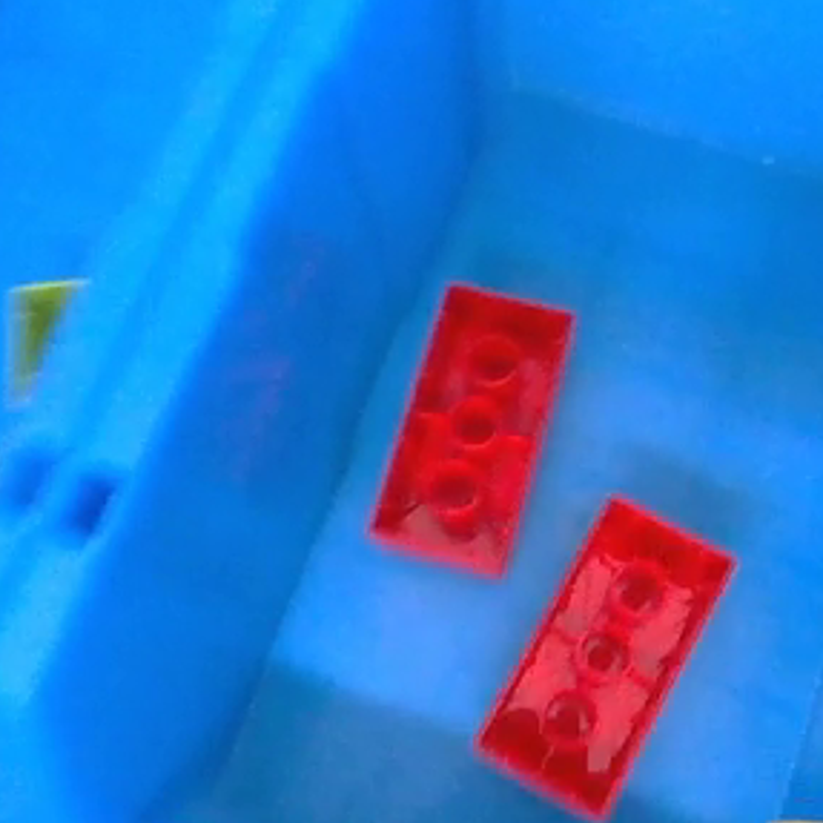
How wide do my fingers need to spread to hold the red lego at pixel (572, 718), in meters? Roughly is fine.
approximately 0.03 m
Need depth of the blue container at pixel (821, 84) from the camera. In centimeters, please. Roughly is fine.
approximately 26 cm
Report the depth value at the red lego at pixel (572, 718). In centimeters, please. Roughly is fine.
approximately 24 cm
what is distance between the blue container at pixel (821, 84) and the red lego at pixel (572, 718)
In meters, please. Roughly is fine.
approximately 0.16 m
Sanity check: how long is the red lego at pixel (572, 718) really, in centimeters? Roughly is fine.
approximately 6 cm
